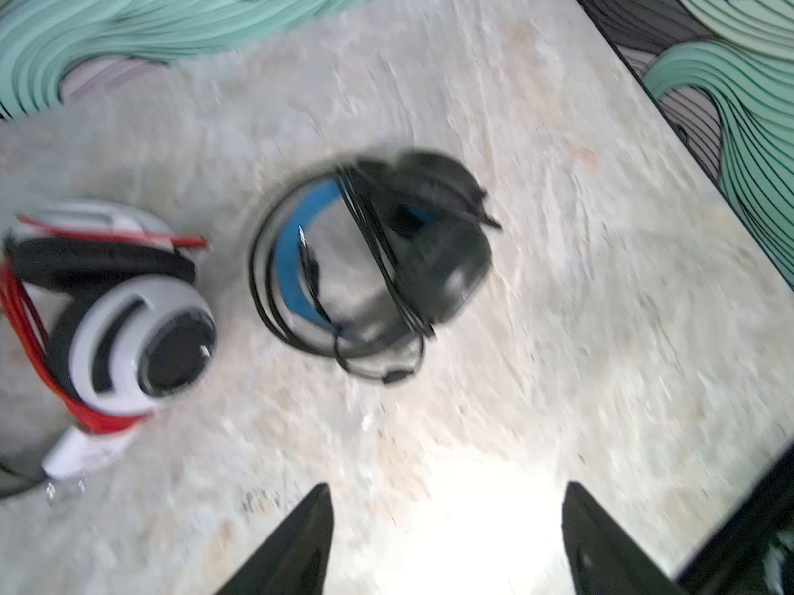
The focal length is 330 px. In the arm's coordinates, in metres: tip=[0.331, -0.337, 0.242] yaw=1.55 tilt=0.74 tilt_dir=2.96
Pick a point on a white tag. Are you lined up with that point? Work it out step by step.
White tag: pixel (82, 453)
Going straight down, the gripper lands at: (404, 430)
Error right in the image: about -0.227 m
Error up in the image: about -0.006 m
Image right, in the arm's axes = (cos(yaw), sin(yaw)) = (cos(1.55), sin(1.55)) = (0.021, 1.000)
Image up, in the arm's axes = (-sin(yaw), cos(yaw)) = (-1.000, 0.021)
Move = error right * image right + error up * image up = -0.227 * (0.021, 1.000) + (-0.006) * (-1.000, 0.021) = (0.001, -0.227) m
Target = tip + move = (0.331, -0.337) + (0.001, -0.227) = (0.332, -0.564) m
Length of the move = sqrt(0.001^2 + (-0.227)^2) = 0.227 m
Lined up (within 0.02 m)? 0.227 >= 0.02, so no
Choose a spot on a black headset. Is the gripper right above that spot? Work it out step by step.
Black headset: pixel (413, 201)
Going straight down, the gripper lands at: (404, 430)
Error right in the image: about 0.000 m
Error up in the image: about 0.179 m
Image right, in the arm's axes = (cos(yaw), sin(yaw)) = (cos(1.55), sin(1.55)) = (0.021, 1.000)
Image up, in the arm's axes = (-sin(yaw), cos(yaw)) = (-1.000, 0.021)
Move = error right * image right + error up * image up = 0.000 * (0.021, 1.000) + 0.179 * (-1.000, 0.021) = (-0.179, 0.004) m
Target = tip + move = (0.331, -0.337) + (-0.179, 0.004) = (0.152, -0.333) m
Length of the move = sqrt((-0.179)^2 + 0.004^2) = 0.179 m
Lined up (within 0.02 m)? 0.179 >= 0.02, so no
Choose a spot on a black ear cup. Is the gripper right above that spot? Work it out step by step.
Black ear cup: pixel (56, 263)
Going straight down, the gripper lands at: (404, 430)
Error right in the image: about -0.237 m
Error up in the image: about 0.110 m
Image right, in the arm's axes = (cos(yaw), sin(yaw)) = (cos(1.55), sin(1.55)) = (0.021, 1.000)
Image up, in the arm's axes = (-sin(yaw), cos(yaw)) = (-1.000, 0.021)
Move = error right * image right + error up * image up = -0.237 * (0.021, 1.000) + 0.110 * (-1.000, 0.021) = (-0.115, -0.235) m
Target = tip + move = (0.331, -0.337) + (-0.115, -0.235) = (0.216, -0.572) m
Length of the move = sqrt((-0.115)^2 + (-0.235)^2) = 0.262 m
Lined up (within 0.02 m)? 0.262 >= 0.02, so no
